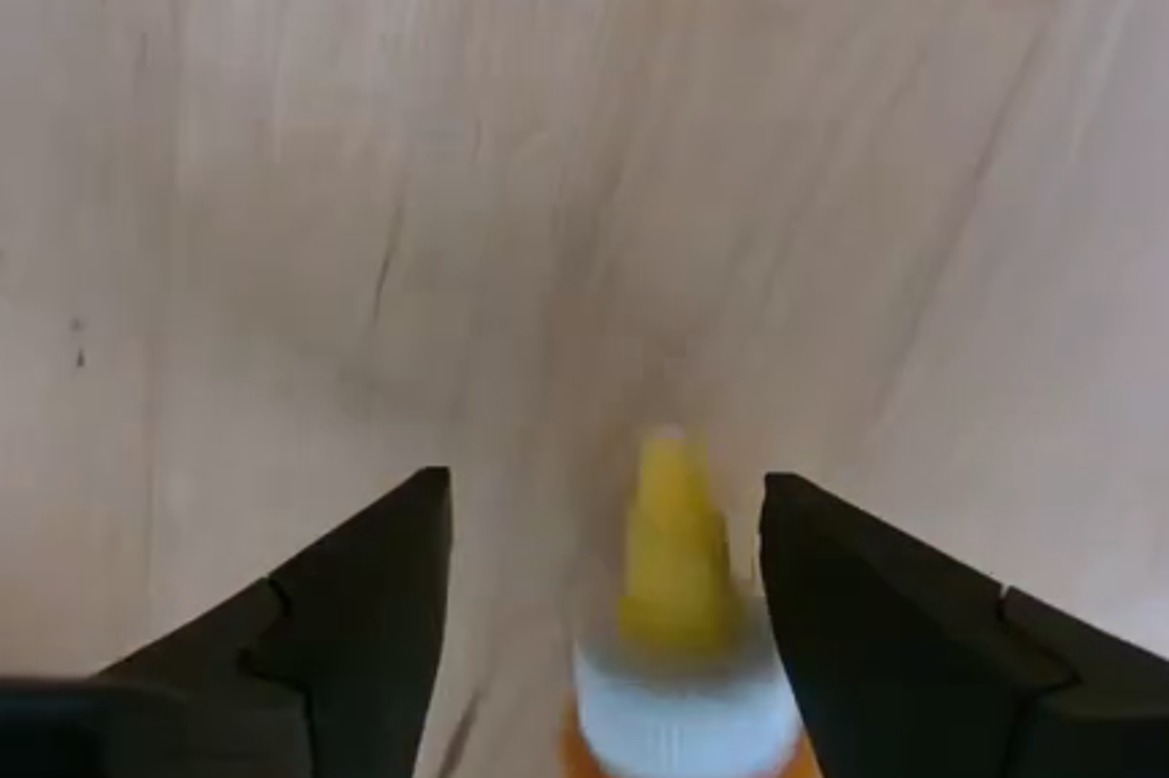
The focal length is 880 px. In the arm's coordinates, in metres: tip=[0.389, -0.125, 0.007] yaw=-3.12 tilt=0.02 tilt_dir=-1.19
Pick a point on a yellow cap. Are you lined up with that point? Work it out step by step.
Yellow cap: at (679, 592)
Spot straight below the gripper: (596, 471)
Error right in the image ≈ 0.011 m
Error up in the image ≈ -0.011 m
Image right, in the arm's axes = (cos(yaw), sin(yaw)) = (cos(-3.12), sin(-3.12)) = (-1.000, -0.022)
Image up, in the arm's axes = (-sin(yaw), cos(yaw)) = (0.022, -1.000)
Move = error right × image right + error up × image up = 0.011 × (-1.000, -0.022) + (-0.011) × (0.022, -1.000) = (-0.011, 0.011) m
Target = tip + move = (0.389, -0.125) + (-0.011, 0.011) = (0.378, -0.114) m
Length of the move = √((-0.011)² + 0.011²) = 0.016 m
Lined up (within 0.02 m)? 0.016 < 0.02, so yes
